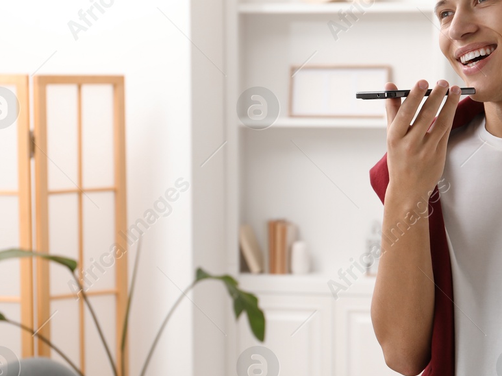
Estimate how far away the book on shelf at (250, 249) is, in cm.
421.5
